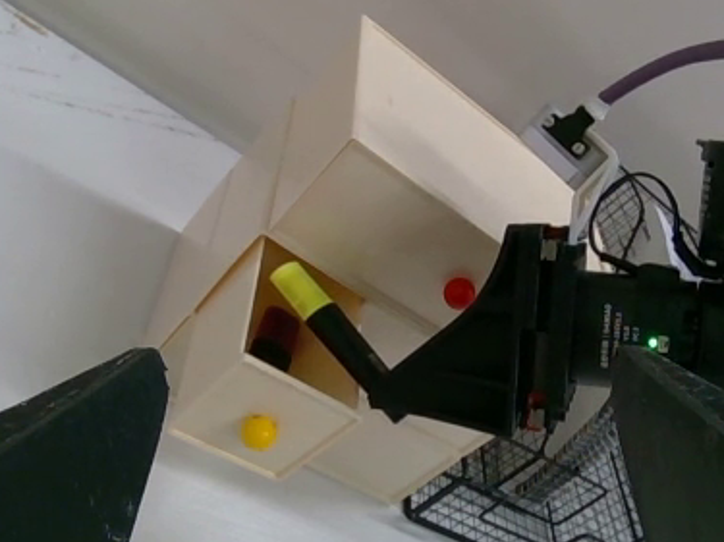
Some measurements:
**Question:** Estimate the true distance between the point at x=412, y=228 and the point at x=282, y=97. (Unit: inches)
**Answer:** 15.4 in

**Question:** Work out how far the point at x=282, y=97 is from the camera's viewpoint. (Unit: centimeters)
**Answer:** 76.5 cm

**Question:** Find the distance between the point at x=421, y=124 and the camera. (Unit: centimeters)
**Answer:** 46.0 cm

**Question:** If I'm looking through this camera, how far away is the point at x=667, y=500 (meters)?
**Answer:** 0.117 m

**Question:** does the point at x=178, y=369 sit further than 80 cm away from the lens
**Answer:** no

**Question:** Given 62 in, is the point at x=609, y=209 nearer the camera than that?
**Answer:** yes

